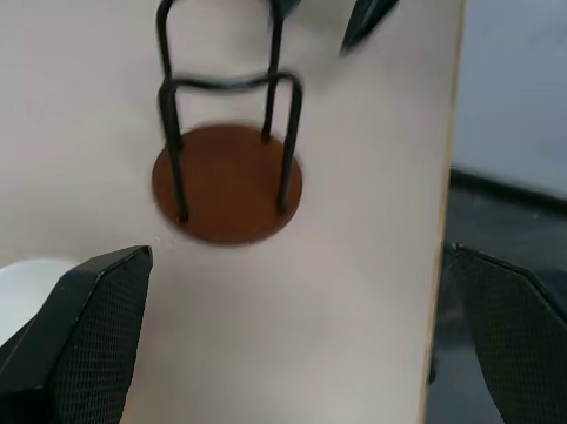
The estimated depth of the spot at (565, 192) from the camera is 107.6 centimetres.
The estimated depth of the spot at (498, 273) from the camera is 8.8 centimetres.
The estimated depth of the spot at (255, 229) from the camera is 29.3 centimetres.
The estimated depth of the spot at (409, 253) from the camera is 30.0 centimetres.
